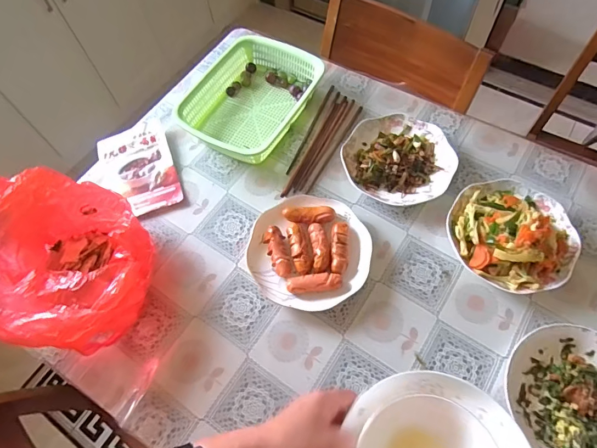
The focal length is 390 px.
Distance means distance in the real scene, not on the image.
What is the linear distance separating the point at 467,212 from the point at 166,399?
1.852 ft

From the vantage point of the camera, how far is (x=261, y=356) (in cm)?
60.6

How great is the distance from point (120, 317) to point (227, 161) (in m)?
0.354

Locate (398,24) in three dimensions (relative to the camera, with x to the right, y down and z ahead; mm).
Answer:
(218, -435, 860)

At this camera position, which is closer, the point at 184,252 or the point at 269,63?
the point at 184,252

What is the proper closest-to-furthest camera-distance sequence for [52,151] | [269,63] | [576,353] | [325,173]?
[576,353], [325,173], [269,63], [52,151]

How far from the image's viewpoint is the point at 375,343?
23.90 inches

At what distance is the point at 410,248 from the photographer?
26.74 inches

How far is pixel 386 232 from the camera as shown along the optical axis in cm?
69.8

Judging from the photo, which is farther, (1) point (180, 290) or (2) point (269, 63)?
(2) point (269, 63)

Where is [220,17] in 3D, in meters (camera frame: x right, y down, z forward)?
(-0.417, -1.099, 2.099)

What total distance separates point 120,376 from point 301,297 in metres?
0.305

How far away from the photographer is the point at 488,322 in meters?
0.618

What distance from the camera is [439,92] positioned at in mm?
854

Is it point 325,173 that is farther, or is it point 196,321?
point 325,173

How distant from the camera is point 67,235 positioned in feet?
2.260

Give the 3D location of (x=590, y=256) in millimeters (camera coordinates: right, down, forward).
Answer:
(487, 54, 657)

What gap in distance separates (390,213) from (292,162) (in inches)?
8.42

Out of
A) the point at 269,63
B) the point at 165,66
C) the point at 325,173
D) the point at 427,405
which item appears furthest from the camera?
the point at 165,66

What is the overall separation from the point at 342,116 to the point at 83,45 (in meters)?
1.276

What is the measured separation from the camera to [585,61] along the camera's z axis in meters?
1.021

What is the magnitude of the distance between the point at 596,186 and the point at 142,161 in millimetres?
859

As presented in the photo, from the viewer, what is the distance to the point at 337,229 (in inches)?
26.07
